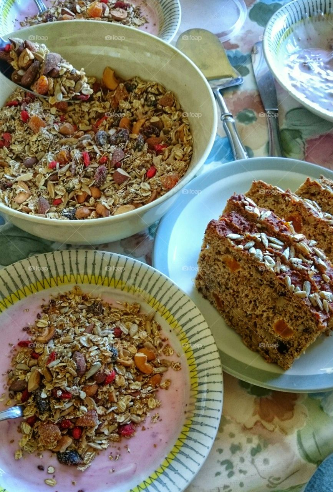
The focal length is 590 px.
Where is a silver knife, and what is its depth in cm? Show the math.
Pixel: (267, 98)
Edges: (257, 43), (279, 156)
Size in the image = sqrt((279 - 257)**2 + (156 - 43)**2) = 115 px
True size ~ 13.0 cm
Depth = focal length * true size / size in the image = 590 * 13.0 / 115 = 66.7 cm
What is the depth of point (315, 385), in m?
0.497
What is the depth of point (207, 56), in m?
0.674
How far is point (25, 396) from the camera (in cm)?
48.5
